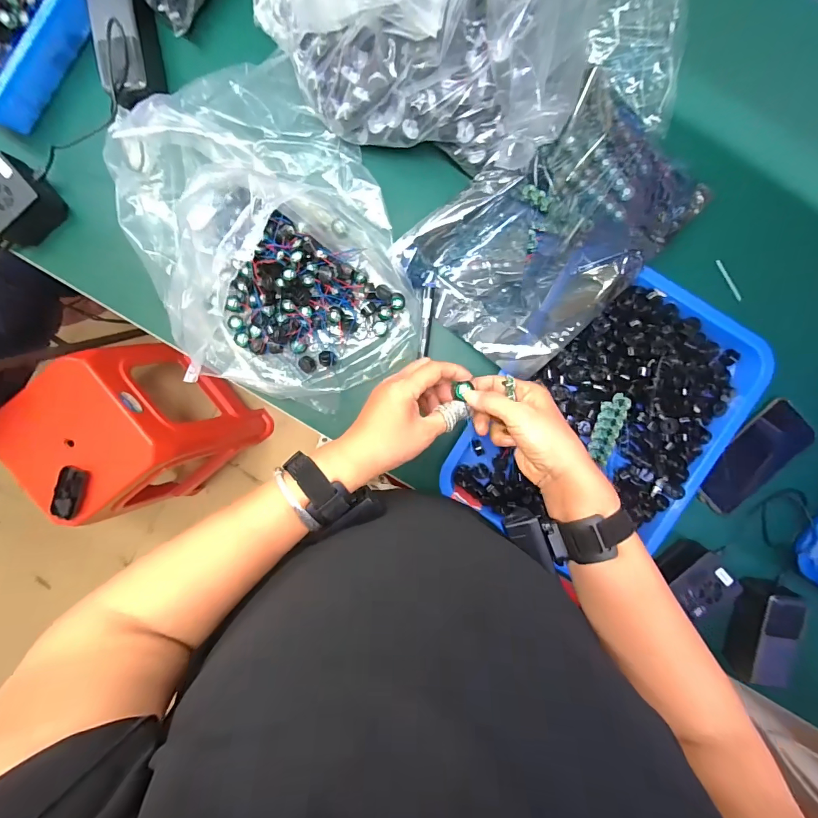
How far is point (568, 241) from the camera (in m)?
0.434
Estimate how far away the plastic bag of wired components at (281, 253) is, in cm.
48.6
